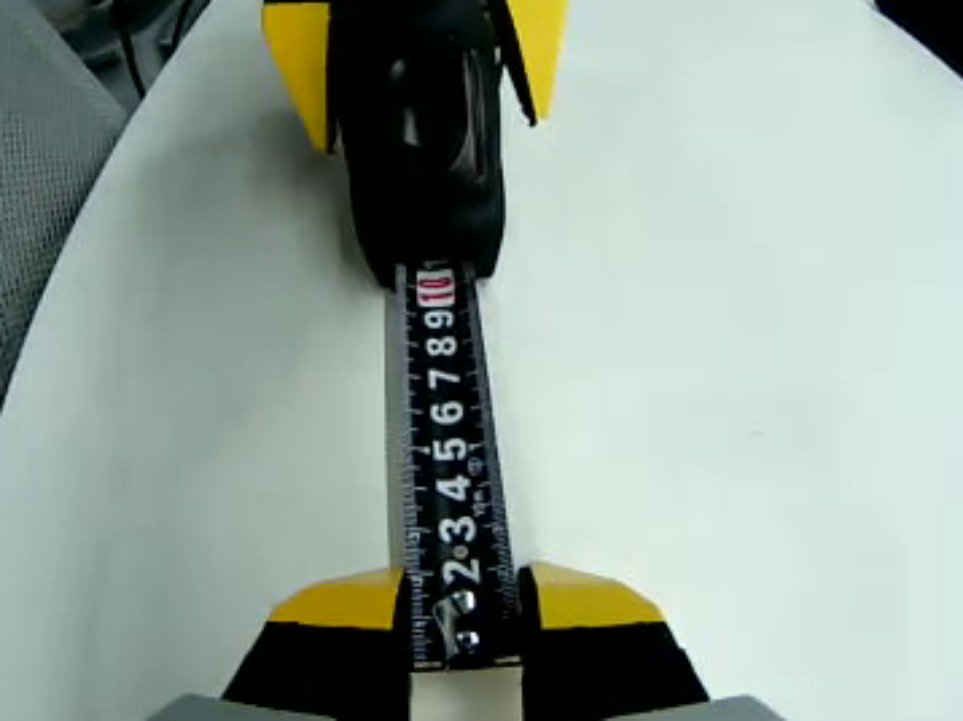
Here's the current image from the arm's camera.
How far off is the tape measure from whoever took this picture? Tell me briefly. 11.6cm, roughly.
the tape measure how wide
Tell me briefly. Maybe 2.3cm.
